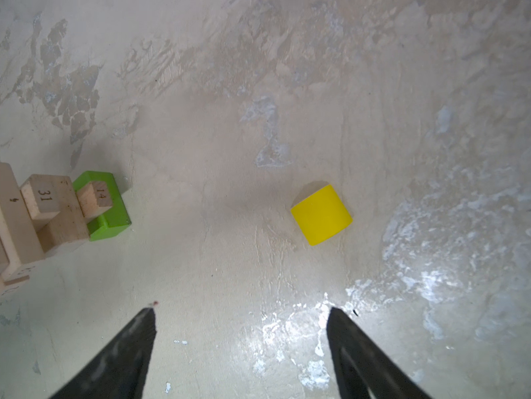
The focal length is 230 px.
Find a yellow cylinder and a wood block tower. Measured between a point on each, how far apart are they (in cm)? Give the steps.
Yellow cylinder: pixel (322, 213), depth ≈ 15.6 cm
Wood block tower: pixel (13, 221), depth ≈ 14.9 cm
Difference across the image ≈ 20.7 cm
Depth difference = 15.6 - 14.9 = 0.7 cm
Straight-line distance = √(difference across the image² + depth difference²) = √(20.7² + 0.7²) = 20.7 cm
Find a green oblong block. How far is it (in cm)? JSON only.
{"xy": [118, 214], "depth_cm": 23.2}
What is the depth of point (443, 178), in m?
0.145
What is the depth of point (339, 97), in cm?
16.6
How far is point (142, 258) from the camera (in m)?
0.236
